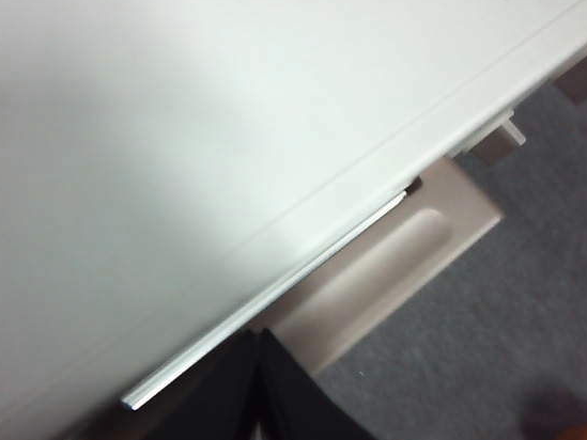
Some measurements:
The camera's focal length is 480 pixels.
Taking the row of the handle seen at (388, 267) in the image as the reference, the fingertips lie below it.
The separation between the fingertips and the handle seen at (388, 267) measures 4.2 cm.
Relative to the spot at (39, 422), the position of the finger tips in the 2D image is higher.
